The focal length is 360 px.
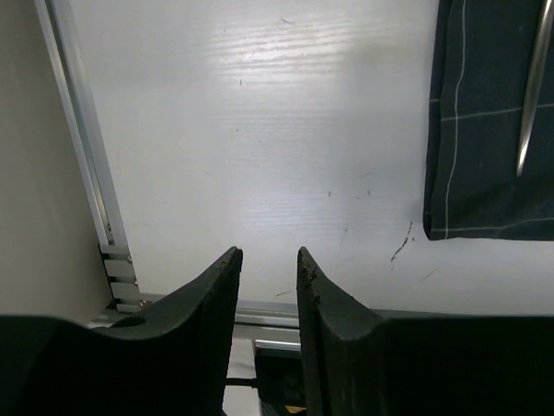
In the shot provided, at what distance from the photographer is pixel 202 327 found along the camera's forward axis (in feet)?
0.266

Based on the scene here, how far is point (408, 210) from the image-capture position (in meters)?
0.293

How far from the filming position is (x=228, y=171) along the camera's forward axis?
1.029 ft

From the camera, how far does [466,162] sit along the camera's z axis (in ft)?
0.865

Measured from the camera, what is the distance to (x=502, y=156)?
259mm

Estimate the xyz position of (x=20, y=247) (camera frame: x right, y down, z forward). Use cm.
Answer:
(-23.3, 3.6, 32.7)

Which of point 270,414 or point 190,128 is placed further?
point 270,414

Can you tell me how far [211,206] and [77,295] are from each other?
197 mm

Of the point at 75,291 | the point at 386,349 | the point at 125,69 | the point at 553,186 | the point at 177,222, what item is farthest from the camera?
the point at 75,291

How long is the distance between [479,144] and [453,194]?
1.62 inches

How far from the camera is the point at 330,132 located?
28.3cm

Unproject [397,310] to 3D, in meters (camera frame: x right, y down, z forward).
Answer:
(0.111, 0.095, 0.330)

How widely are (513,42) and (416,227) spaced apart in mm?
145

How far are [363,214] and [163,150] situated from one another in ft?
0.599

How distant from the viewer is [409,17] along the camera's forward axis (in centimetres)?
24.4

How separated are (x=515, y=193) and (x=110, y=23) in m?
0.340

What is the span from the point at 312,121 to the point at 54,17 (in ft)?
0.756

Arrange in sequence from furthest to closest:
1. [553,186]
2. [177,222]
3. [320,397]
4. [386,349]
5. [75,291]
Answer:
[75,291] → [177,222] → [553,186] → [320,397] → [386,349]

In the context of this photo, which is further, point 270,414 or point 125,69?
point 270,414

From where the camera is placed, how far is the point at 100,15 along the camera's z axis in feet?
0.945

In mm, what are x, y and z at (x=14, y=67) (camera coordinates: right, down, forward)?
(-223, -119, 307)

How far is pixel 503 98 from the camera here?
0.246 meters

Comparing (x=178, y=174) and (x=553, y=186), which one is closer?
(x=553, y=186)
